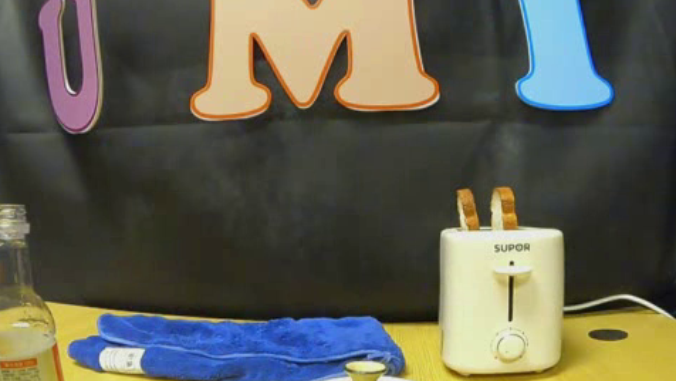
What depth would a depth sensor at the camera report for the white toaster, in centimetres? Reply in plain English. About 43.3 cm.
